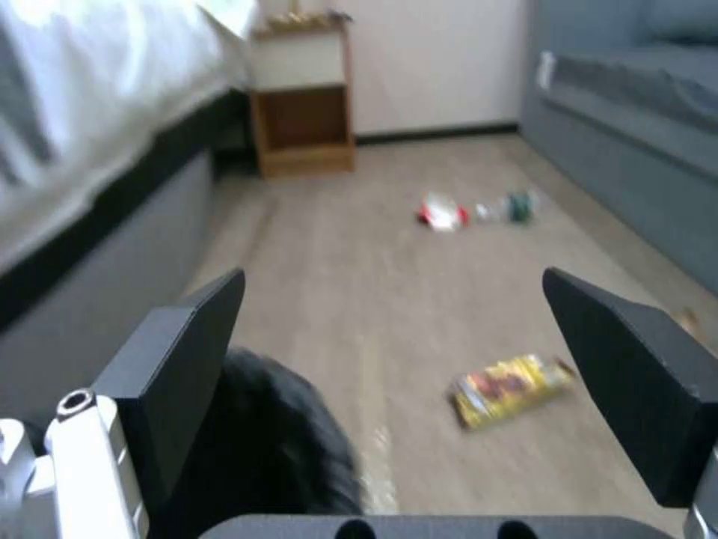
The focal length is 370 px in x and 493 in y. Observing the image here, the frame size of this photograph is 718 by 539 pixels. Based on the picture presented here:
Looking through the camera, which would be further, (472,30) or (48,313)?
(472,30)

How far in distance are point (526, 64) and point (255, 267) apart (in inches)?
53.91

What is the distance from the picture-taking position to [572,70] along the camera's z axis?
3.951 feet

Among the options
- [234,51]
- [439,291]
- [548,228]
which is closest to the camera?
[439,291]

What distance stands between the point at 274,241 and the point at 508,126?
1332 millimetres

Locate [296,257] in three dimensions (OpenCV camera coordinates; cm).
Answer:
(-18.3, -3.7, 105.4)

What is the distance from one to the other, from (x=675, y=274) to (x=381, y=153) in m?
1.196

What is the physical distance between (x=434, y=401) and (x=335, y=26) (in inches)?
46.33

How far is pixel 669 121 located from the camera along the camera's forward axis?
2.705 ft

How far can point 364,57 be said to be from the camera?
1.735 m

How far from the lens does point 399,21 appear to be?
5.522 ft

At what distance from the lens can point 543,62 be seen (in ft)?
4.588

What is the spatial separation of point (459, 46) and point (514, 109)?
369mm

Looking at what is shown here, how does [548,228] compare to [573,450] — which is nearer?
[573,450]

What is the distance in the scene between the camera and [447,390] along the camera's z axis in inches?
25.15

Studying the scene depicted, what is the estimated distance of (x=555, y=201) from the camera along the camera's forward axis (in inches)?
46.52

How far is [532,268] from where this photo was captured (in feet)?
2.960

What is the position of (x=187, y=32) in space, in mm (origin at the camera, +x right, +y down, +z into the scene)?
(-484, -509, 1021)

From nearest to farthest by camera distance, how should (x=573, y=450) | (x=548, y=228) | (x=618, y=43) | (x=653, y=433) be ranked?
(x=653, y=433) → (x=573, y=450) → (x=548, y=228) → (x=618, y=43)

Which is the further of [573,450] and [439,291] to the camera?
[439,291]

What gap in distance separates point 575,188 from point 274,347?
1090 mm

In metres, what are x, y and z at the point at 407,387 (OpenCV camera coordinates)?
(0.085, 0.150, 0.654)

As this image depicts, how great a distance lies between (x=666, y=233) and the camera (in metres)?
0.866
